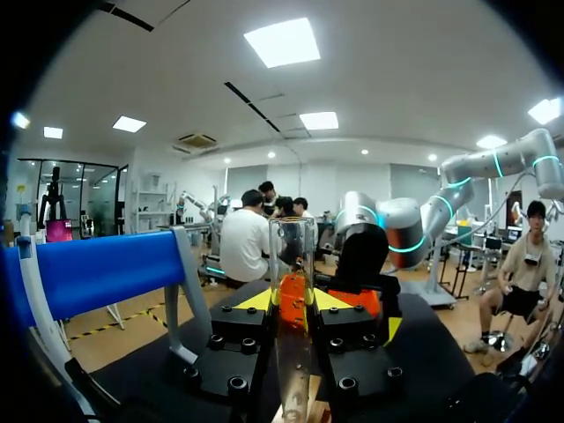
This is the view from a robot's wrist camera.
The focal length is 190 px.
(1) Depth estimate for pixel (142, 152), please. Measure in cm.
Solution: around 324.1 centimetres
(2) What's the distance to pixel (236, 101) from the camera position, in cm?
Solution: around 223.2 centimetres
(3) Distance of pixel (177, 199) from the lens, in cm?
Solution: around 444.4 centimetres
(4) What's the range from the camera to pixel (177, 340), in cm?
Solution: around 26.7 centimetres
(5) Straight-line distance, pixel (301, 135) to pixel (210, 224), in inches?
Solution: around 98.2 inches
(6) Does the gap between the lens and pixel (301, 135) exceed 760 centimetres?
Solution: no
